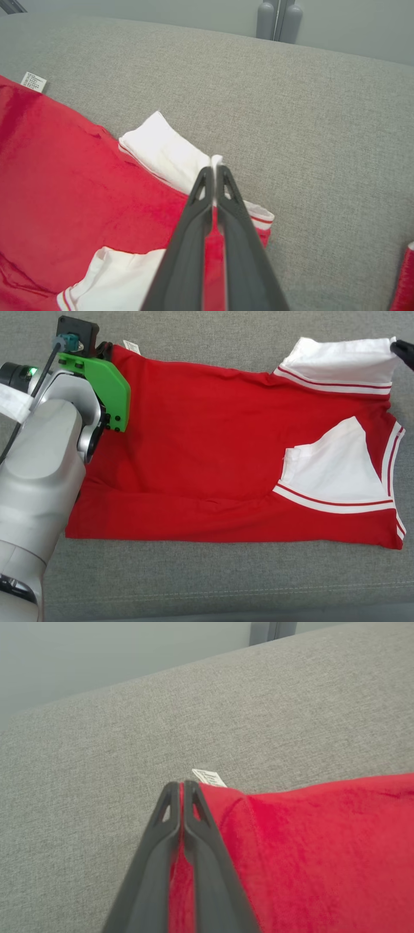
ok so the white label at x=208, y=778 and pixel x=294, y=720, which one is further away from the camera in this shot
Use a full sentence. Looking at the white label at x=208, y=778 and pixel x=294, y=720, the one further back is pixel x=294, y=720.
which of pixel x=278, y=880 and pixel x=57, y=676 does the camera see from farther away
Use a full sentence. When pixel x=278, y=880 and pixel x=57, y=676 are compared by camera distance, the farther is pixel x=57, y=676.
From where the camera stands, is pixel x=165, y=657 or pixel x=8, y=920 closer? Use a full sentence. Comparing pixel x=165, y=657 and pixel x=8, y=920, the smaller distance from the camera belongs to pixel x=8, y=920.
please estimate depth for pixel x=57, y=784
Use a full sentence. Measured from the camera, pixel x=57, y=784 is 7 inches away.
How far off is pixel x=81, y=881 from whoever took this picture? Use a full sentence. The camera sees pixel x=81, y=881 at a depth of 6 inches.
